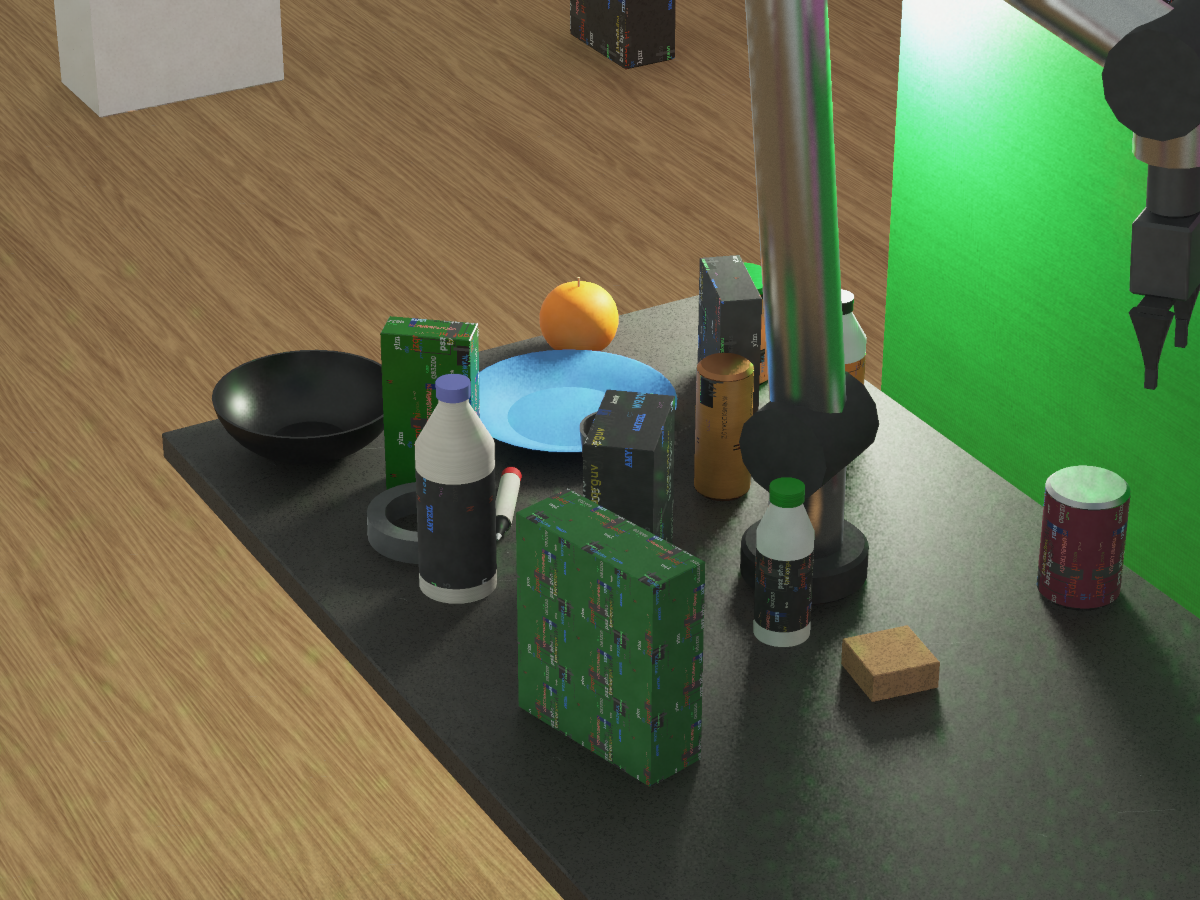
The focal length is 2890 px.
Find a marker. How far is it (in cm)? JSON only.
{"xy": [506, 500], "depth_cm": 268.2}
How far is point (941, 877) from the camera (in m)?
2.22
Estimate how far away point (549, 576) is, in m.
2.32
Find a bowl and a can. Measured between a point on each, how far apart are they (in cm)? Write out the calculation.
Bowl: at (302, 405), depth ~ 285.9 cm
Can: at (722, 425), depth ~ 267.5 cm
Difference across the image ~ 40.8 cm
Depth difference = 285.9 - 267.5 = 18.4 cm
Distance = sqrt(difference across the image**2 + depth difference**2) = sqrt(40.8**2 + 18.4**2) = 44.8 cm
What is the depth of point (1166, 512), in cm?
290.0
